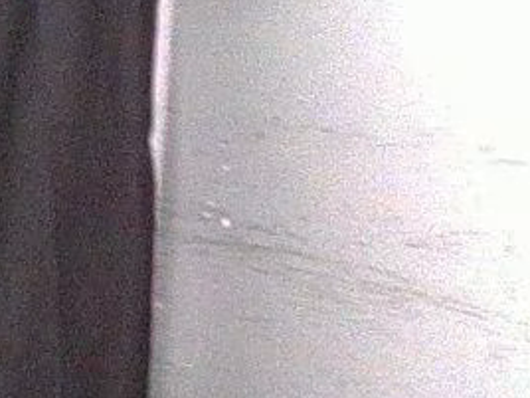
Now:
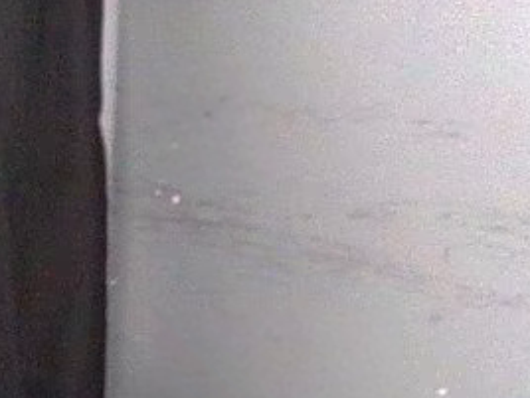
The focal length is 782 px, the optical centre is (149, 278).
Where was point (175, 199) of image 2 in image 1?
[224, 222]
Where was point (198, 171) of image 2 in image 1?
[249, 194]
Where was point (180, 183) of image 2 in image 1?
[231, 206]
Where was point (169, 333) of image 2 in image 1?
[214, 360]
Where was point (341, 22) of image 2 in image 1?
[403, 43]
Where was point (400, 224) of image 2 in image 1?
[461, 256]
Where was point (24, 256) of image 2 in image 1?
[69, 276]
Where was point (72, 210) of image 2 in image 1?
[118, 231]
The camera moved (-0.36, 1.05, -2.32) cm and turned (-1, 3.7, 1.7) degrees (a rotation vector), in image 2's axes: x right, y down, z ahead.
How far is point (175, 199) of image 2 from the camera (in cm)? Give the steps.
In image 1: (224, 222)
Lens distortion: small
With the camera's turn undone = (224, 222) rotated by (1, -3.7, -1.7) degrees = (171, 207)
Parallax in y = 207 − 199 = 8 px, too small to triangulate
Depth by eye ≈ 87.5 cm
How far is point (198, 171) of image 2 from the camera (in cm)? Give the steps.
In image 1: (249, 194)
Lens distortion: small
With the camera's turn undone = (249, 194) rotated by (1, -3.7, -1.7) degrees = (195, 179)
Parallax in y = 179 − 171 = 8 px, too small to triangulate
Depth by eye ≈ 85.0 cm
